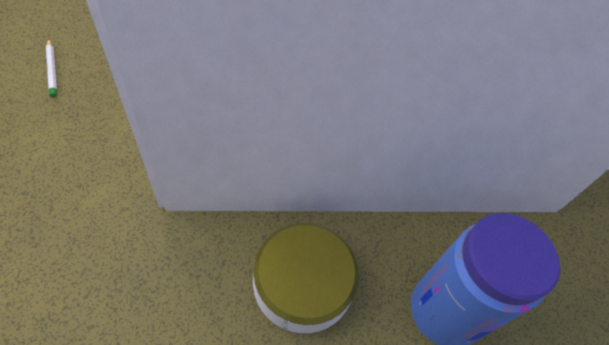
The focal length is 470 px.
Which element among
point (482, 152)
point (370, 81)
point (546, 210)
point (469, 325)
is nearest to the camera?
point (370, 81)

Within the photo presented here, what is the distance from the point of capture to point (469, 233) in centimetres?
30.8

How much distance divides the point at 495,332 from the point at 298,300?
173 mm

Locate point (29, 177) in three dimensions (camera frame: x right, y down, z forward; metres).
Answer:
(-0.253, 0.004, 0.435)

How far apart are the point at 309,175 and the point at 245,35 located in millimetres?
155

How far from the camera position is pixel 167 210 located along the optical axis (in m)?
0.430

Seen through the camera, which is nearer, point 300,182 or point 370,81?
point 370,81

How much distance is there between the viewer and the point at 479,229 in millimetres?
303

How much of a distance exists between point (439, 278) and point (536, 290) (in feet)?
0.225

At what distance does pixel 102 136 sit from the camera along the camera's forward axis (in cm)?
46.6

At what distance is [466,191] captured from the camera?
425mm

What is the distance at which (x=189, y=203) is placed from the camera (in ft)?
1.382

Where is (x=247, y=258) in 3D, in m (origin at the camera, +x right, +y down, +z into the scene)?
(-0.050, 0.075, 0.413)

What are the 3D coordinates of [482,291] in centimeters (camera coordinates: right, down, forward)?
(11.2, 7.5, 29.8)

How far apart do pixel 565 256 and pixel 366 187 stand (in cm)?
20.4

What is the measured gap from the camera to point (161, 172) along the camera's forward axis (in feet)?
1.231

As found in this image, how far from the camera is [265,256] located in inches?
14.92

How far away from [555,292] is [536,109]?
18.9cm

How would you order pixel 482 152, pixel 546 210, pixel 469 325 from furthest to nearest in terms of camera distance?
pixel 546 210 > pixel 482 152 > pixel 469 325

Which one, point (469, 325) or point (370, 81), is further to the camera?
point (469, 325)

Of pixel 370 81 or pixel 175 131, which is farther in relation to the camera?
pixel 175 131

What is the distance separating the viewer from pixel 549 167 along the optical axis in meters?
0.396

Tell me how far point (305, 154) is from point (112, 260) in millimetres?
190
